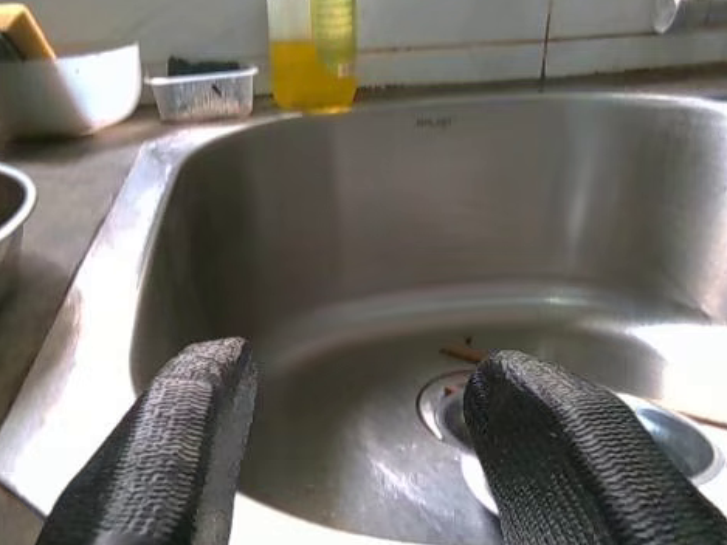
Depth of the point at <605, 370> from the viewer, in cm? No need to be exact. About 52 cm
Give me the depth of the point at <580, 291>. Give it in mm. About 576 mm
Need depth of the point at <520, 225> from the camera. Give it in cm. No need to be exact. About 57 cm
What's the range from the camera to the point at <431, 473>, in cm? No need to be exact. About 41 cm
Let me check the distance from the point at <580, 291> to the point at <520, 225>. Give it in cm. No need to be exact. About 8 cm
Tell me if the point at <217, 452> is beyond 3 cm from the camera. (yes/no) Yes
